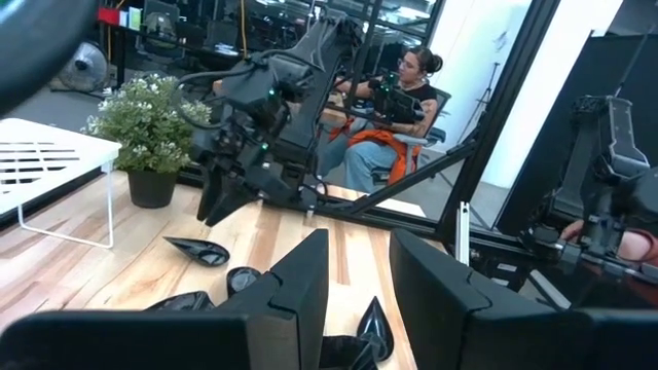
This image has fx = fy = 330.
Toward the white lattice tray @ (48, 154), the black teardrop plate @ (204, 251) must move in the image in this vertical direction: up.
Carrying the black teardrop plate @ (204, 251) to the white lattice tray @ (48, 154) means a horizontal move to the left in the frame.
